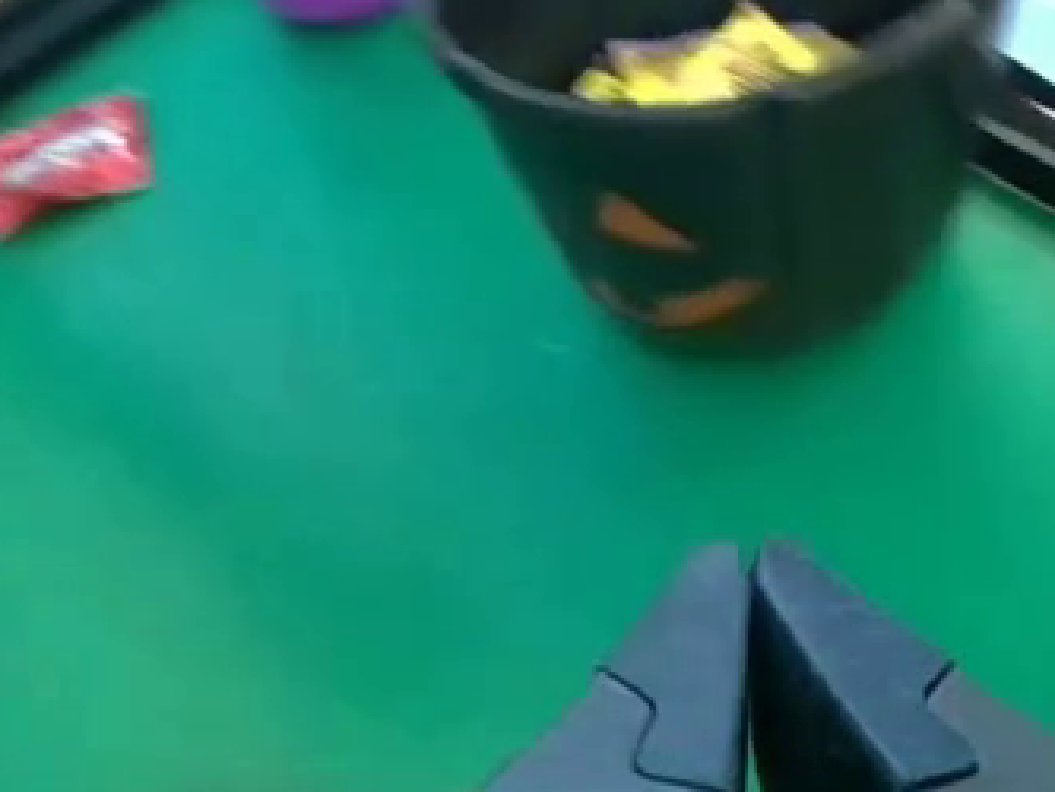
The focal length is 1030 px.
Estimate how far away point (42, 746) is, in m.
0.341
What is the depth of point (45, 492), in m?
0.401
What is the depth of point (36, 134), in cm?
51.5
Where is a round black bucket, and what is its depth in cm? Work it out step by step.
Location: (746, 213)
Edges: (467, 90), (993, 90)
Apparent size = 993 - 467 = 526 px
True size ~ 14.2 cm
Distance from the camera = focal length * true size / apparent size = 1030 * 14.2 / 526 = 27.8 cm
